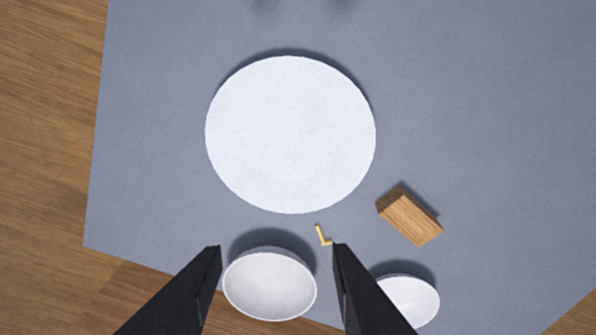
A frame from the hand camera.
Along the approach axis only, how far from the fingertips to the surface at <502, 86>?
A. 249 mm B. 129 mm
A

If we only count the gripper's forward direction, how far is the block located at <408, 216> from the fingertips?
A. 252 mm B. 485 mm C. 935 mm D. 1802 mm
A

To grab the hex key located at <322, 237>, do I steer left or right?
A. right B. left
A

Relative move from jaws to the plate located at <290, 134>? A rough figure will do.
right by 3 mm, up by 3 mm, forward by 270 mm

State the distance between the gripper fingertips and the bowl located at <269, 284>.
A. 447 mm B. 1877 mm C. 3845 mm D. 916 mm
A

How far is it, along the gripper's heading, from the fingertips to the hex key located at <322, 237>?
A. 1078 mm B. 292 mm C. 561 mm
B

